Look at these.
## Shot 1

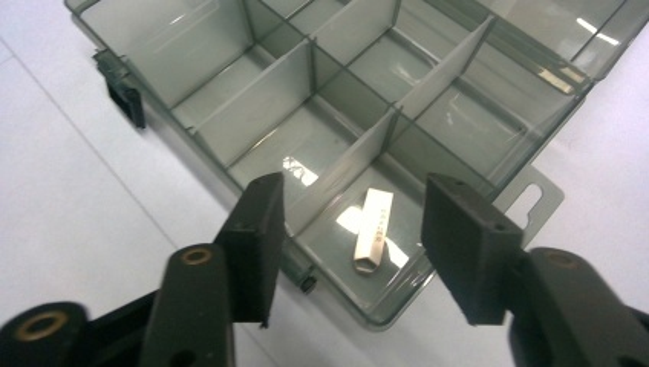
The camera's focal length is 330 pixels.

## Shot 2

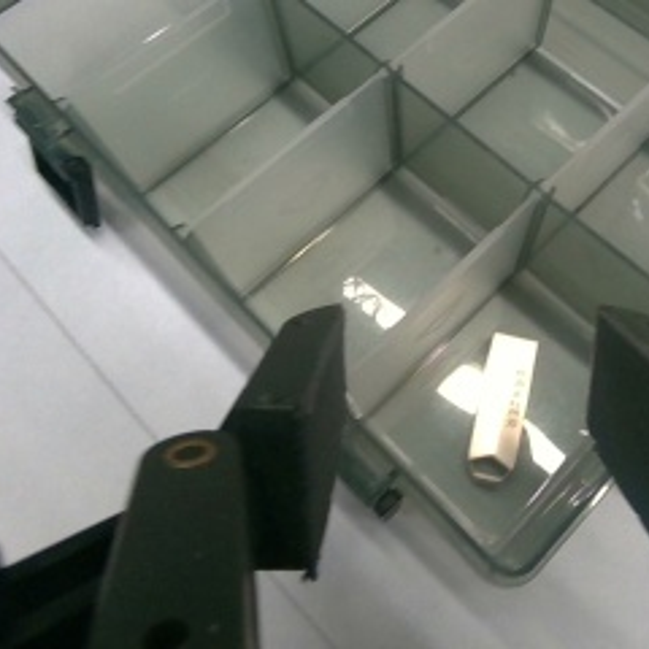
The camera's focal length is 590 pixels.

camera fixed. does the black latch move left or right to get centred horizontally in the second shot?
Right
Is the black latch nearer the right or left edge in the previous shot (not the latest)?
Left
